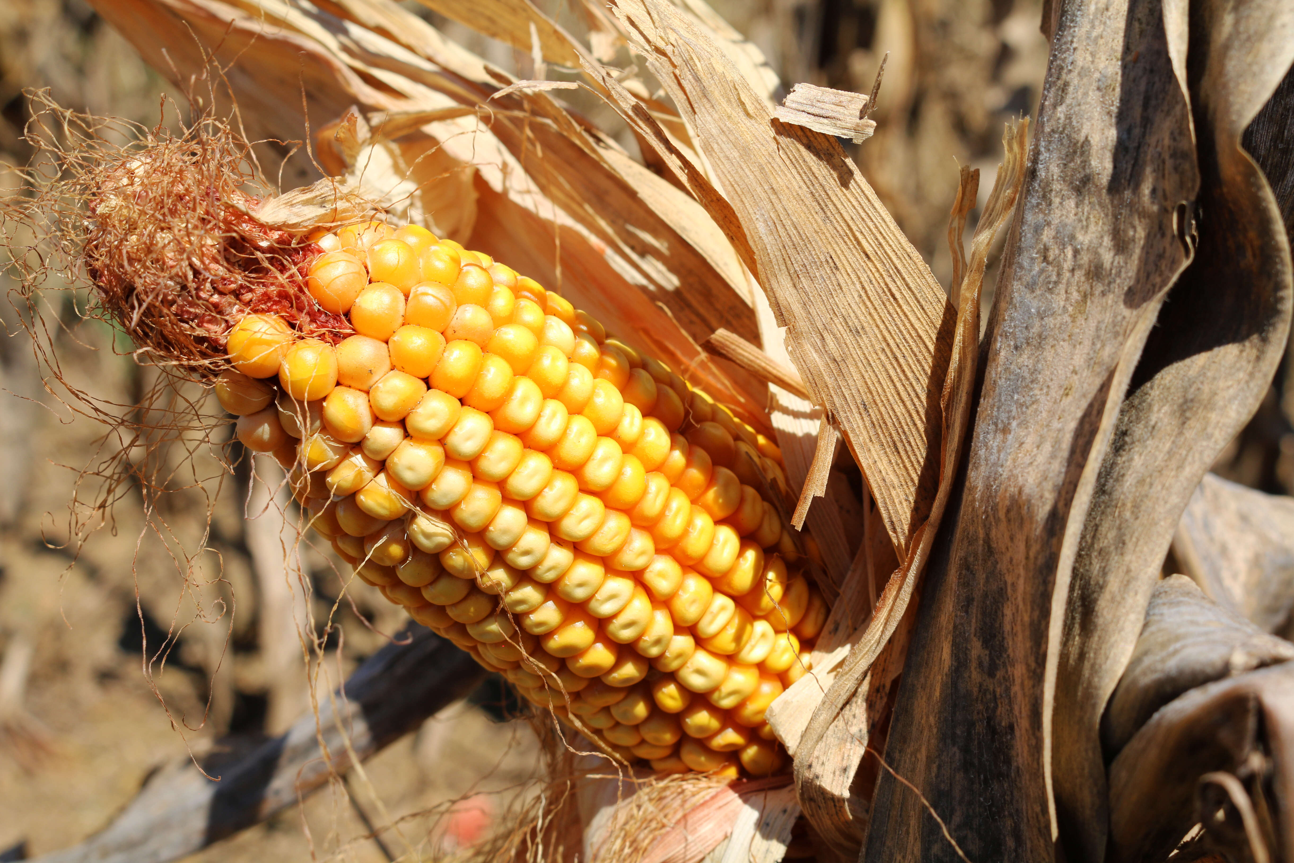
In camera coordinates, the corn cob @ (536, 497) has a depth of 167 millimeters.
